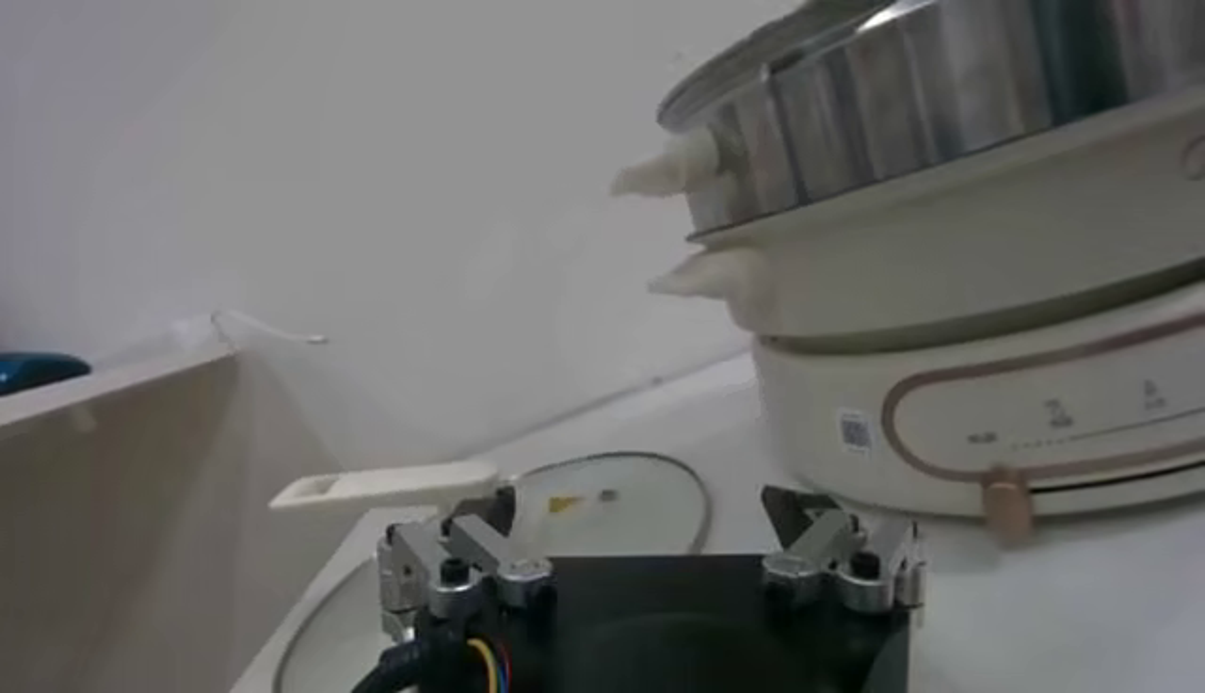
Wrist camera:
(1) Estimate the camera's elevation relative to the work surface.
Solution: It's 6.8 inches up.
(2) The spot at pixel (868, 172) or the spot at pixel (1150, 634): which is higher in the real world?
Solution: It's the spot at pixel (868, 172).
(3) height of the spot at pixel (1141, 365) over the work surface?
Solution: It's 2.6 inches up.
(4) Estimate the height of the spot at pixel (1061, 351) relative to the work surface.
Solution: It's 3.1 inches up.
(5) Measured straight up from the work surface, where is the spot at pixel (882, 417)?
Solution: Its height is 2.4 inches.
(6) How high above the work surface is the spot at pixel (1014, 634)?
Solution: Its height is 0.0 inches.
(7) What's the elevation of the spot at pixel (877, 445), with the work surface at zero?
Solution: It's 1.8 inches up.
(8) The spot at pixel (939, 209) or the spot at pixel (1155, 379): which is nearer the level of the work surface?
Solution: It's the spot at pixel (1155, 379).
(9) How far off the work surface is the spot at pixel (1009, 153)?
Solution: Its height is 6.0 inches.
